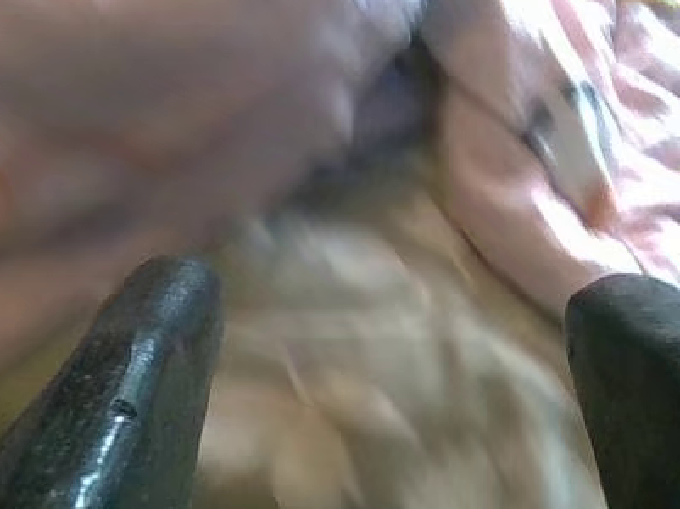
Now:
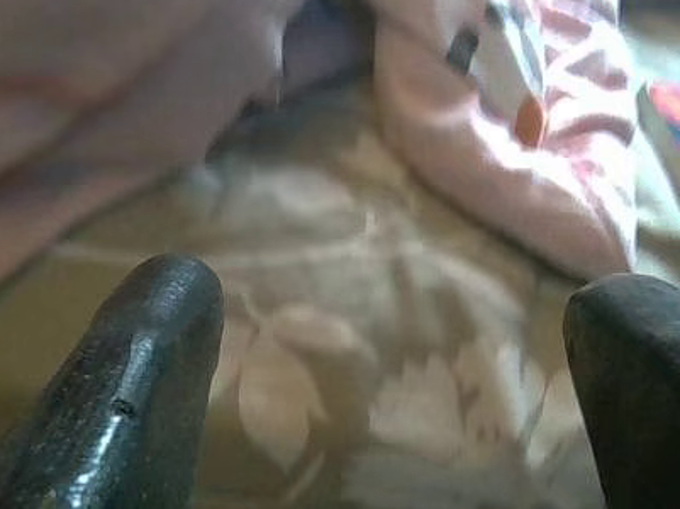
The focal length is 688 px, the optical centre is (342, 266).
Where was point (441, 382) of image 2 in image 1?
[483, 474]
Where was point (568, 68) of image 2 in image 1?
[641, 149]
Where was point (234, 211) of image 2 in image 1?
[287, 273]
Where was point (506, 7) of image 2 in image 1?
[582, 85]
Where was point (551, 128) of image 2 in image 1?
[620, 214]
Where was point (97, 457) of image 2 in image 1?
on the gripper
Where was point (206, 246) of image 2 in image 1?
[255, 307]
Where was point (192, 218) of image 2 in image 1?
[244, 277]
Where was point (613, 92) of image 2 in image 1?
out of view
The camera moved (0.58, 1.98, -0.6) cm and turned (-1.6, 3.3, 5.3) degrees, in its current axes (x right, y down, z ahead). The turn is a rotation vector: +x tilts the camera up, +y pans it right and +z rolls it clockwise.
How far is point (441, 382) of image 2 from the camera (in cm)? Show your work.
In image 1: (483, 474)
Lens distortion: small
Without the rotation = (483, 474) rotated by (1.6, -3.3, -5.3) degrees = (459, 439)
Parallax in y = 439 − 382 = 57 px
Pixels from centre = 439 − 266 = 173 px
Depth = (focal length × move down − pixels from centre × move ahead) ÷ parallax = (688 × 1.98 − 173 × (-0.6)) ÷ 57 = (1362.24 − (-103.8)) ÷ 57 = 1466.04 ÷ 57 = 25.7 cm
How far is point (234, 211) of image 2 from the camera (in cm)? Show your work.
In image 1: (287, 273)
Lens distortion: small
Without the rotation = (287, 273) rotated by (1.6, -3.3, -5.3) degrees = (247, 261)
Parallax in y = 261 − 211 = 50 px
Pixels from centre = 261 − 266 = -5 px
Depth = (focal length × move down − pixels from centre × move ahead) ÷ parallax = (688 × 1.98 − (-5) × (-0.6)) ÷ 50 = (1362.24 − 3) ÷ 50 = 1359.24 ÷ 50 = 27.2 cm
